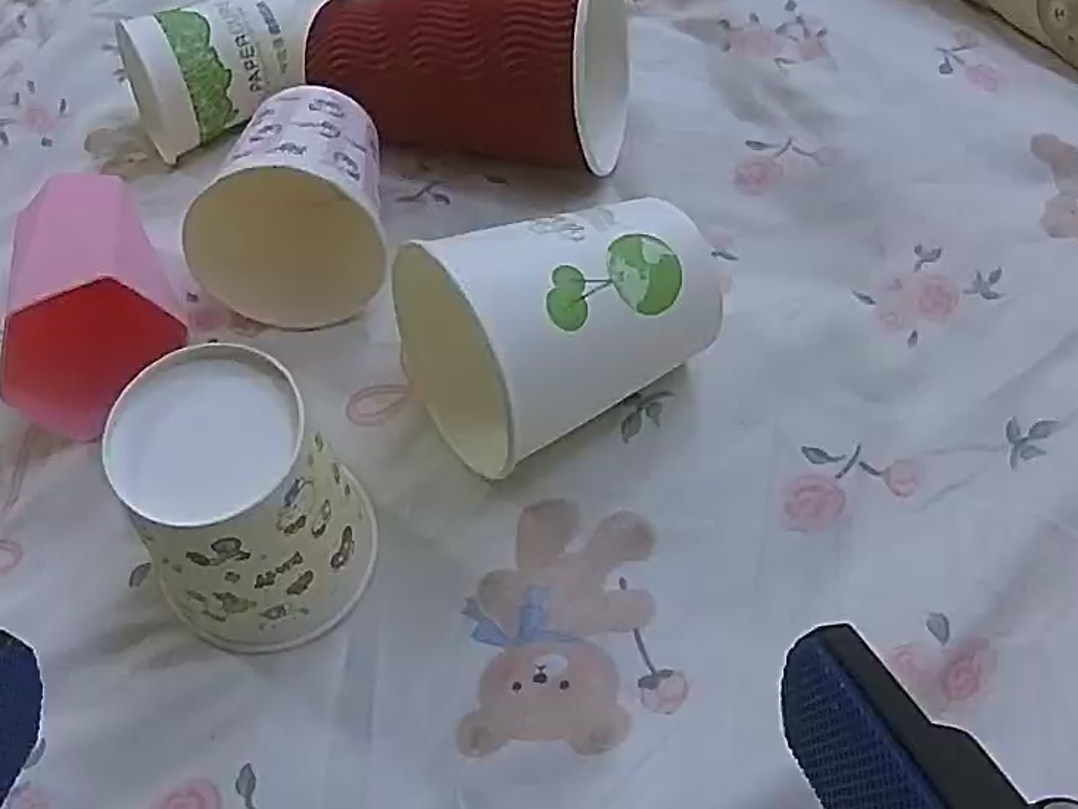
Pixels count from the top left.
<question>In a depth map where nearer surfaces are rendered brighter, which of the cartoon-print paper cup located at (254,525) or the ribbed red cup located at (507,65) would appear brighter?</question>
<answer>the cartoon-print paper cup</answer>
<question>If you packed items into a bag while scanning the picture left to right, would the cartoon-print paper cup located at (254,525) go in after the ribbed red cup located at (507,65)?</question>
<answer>no</answer>
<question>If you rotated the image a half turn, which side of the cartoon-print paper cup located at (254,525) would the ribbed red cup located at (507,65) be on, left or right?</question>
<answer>left</answer>
